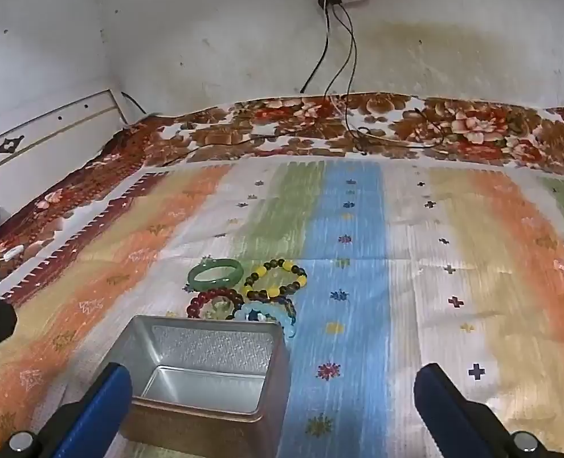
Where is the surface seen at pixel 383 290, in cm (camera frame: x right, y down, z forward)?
(12.1, 7.1, 39.9)

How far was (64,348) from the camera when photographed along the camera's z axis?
348 millimetres

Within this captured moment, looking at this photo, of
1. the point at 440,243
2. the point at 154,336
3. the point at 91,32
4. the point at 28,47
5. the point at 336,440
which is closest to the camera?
the point at 336,440

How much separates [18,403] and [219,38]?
1278mm

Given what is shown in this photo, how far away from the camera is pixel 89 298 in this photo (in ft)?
1.443

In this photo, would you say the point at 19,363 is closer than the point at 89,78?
Yes

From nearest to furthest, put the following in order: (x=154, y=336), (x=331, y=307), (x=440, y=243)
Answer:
(x=154, y=336) < (x=331, y=307) < (x=440, y=243)

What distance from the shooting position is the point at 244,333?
0.928 feet

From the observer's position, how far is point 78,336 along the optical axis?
36.5 cm

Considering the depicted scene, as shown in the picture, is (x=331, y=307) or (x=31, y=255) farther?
(x=31, y=255)

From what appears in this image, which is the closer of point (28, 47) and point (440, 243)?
point (440, 243)

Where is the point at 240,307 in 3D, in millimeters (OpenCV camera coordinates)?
(-49, 92, 400)

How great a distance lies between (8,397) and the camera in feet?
0.902

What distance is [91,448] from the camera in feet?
0.226

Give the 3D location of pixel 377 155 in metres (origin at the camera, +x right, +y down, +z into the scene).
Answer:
(0.234, -0.183, 0.828)

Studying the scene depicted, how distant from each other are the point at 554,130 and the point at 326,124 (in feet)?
2.440

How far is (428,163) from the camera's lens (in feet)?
2.500

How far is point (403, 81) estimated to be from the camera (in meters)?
1.080

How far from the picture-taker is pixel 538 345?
0.280 metres

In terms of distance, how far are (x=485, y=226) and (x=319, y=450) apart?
0.439 meters

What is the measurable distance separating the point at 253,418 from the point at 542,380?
0.272 metres

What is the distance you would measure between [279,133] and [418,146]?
0.411m

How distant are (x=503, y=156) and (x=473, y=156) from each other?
0.327ft
